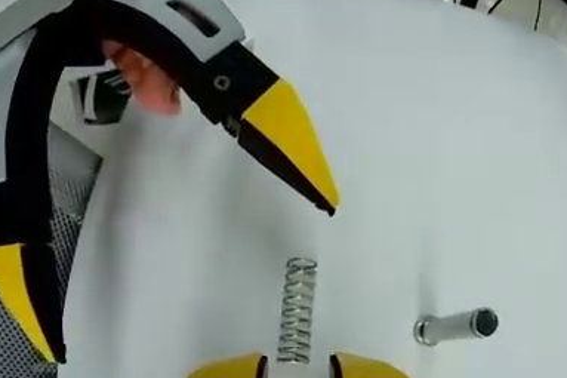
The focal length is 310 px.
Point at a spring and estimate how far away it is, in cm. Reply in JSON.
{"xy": [299, 270], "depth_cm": 16.0}
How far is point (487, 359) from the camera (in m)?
0.137
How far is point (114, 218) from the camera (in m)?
0.176
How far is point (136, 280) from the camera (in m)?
0.160
